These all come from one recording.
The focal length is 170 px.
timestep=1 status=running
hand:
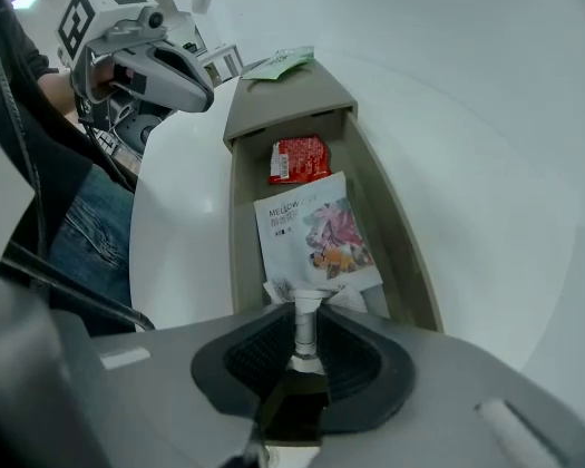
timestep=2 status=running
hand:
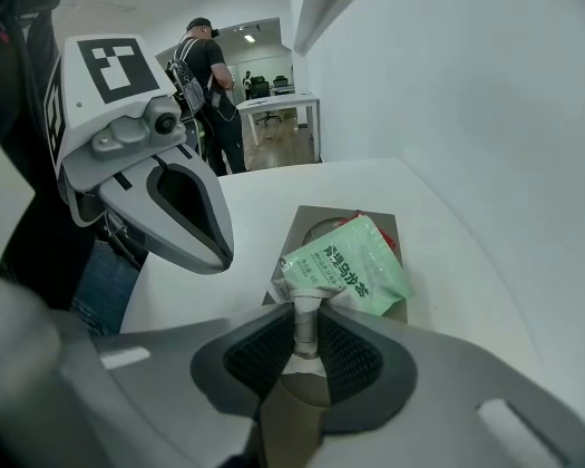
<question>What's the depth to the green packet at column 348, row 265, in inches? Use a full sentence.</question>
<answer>The scene depth at the green packet at column 348, row 265 is 5.2 inches.</answer>
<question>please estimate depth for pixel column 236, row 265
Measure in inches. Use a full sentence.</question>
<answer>Measured from the camera, pixel column 236, row 265 is 9.7 inches away.</answer>
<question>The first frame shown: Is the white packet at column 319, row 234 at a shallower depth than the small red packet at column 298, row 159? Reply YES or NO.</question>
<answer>YES.</answer>
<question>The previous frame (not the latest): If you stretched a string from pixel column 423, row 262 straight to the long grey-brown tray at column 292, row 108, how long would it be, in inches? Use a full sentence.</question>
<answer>A string stretched from pixel column 423, row 262 to the long grey-brown tray at column 292, row 108 would measure 5.9 inches.</answer>
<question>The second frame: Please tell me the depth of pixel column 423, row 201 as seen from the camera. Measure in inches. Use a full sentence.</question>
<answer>The camera is separated from pixel column 423, row 201 by 10.7 inches.</answer>
